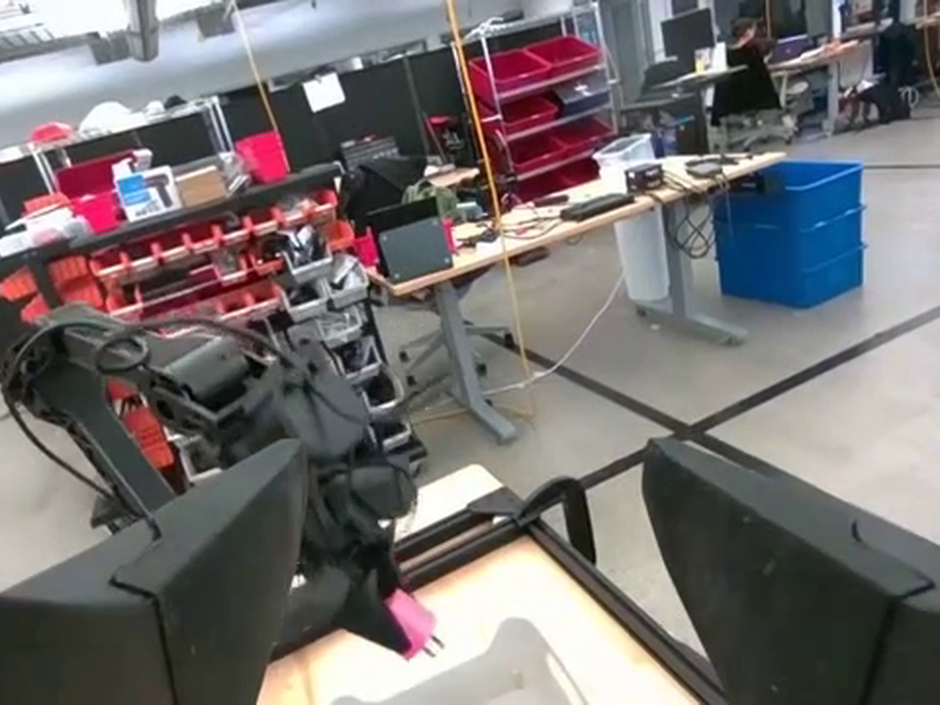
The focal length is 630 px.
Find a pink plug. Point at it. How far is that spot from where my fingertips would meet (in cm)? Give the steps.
Where the fingertips would meet: pixel (472, 462), depth: about 10.9 cm
Pink plug: pixel (416, 617), depth: about 50.3 cm
Ahead = object depth - fingertip depth = 50.3 - 10.9 = 39.4 cm
Right of the fingertips: about -0.7 cm
Down from the fingertips: about 19.2 cm
Total distance = sqrt(ahead^2 + right^2 + down^2) = sqrt(39.4^2 + (-0.7)^2 + 19.2^2) = 43.8 cm
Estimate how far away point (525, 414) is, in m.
2.772
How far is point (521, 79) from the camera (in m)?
5.059
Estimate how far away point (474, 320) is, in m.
3.873
